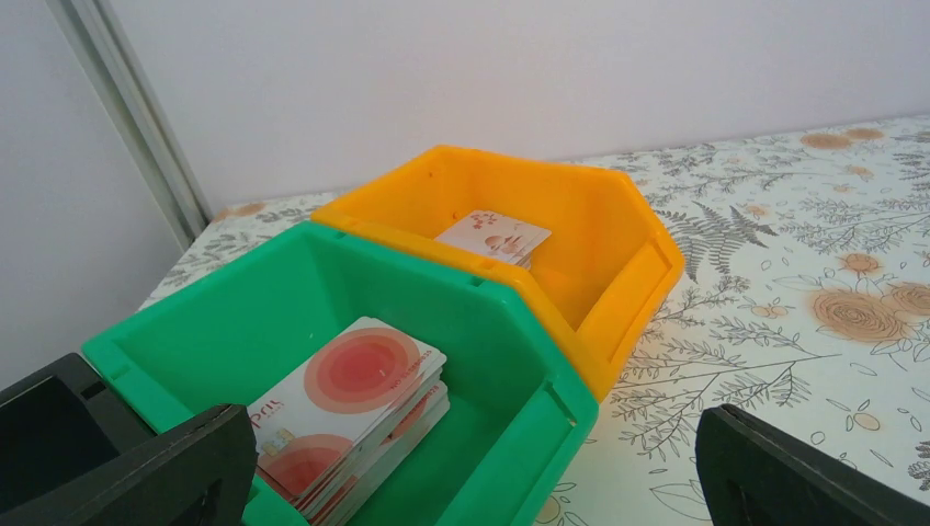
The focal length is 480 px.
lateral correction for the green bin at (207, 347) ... Left.
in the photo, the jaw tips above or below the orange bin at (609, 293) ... Below.
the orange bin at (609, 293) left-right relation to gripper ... Right.
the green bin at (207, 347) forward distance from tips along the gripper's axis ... 11 cm.
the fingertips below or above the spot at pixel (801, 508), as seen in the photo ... Above.
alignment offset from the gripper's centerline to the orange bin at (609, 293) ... Right 7 cm, down 4 cm.
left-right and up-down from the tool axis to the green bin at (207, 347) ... Left 13 cm, down 6 cm.
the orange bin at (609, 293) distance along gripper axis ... 14 cm.
